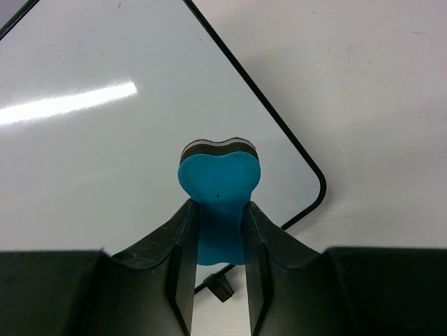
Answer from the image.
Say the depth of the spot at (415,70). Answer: 0.28 m
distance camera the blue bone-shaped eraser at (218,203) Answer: 0.13 m
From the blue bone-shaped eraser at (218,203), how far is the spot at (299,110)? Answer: 0.22 m
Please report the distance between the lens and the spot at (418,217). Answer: 0.24 m
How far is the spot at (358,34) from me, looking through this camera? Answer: 0.32 m
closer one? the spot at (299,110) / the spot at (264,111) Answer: The spot at (264,111)
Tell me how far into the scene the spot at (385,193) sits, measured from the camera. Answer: 0.26 m
